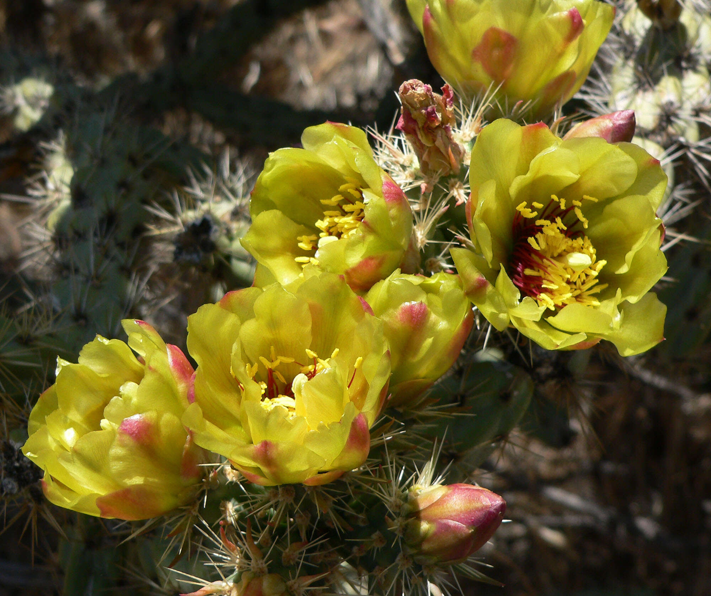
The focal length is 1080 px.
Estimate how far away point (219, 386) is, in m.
0.228
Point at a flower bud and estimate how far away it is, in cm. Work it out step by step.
Position in the image: (421, 328)
Edges: (412, 405), (423, 276)
Size in pixels = √((423 - 412)² + (405 - 276)²) = 129 px
True size ≈ 2.8 cm
Depth = focal length × true size / size in pixels = 1080 × 2.8 / 129 = 23.4 cm
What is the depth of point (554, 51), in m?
0.262
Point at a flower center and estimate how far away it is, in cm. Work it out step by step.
Position in the image: (555, 254)
Edges: (538, 203), (569, 303)
Size in pixels = √((569 - 538)² + (303 - 203)²) = 105 px
True size ≈ 2.4 cm
Depth = focal length × true size / size in pixels = 1080 × 2.4 / 105 = 24.7 cm
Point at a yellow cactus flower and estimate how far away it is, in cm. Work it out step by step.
Position in the image: (564, 239)
Edges: (500, 119), (630, 354)
Size in pixels = √((630 - 500)² + (354 - 119)²) = 269 px
True size ≈ 6.0 cm
Depth = focal length × true size / size in pixels = 1080 × 6.0 / 269 = 24.1 cm
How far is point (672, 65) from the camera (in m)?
0.333
